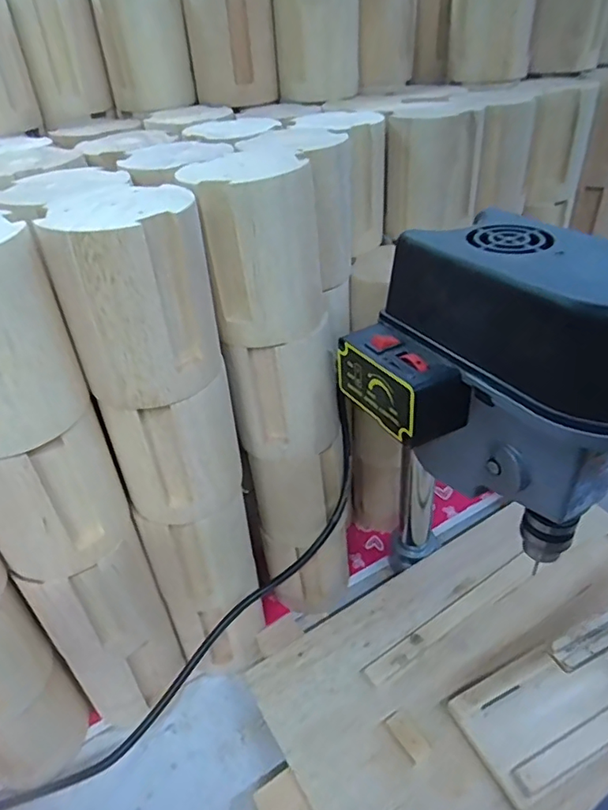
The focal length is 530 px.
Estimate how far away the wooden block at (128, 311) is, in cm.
28.9
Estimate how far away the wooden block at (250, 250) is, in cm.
33.6
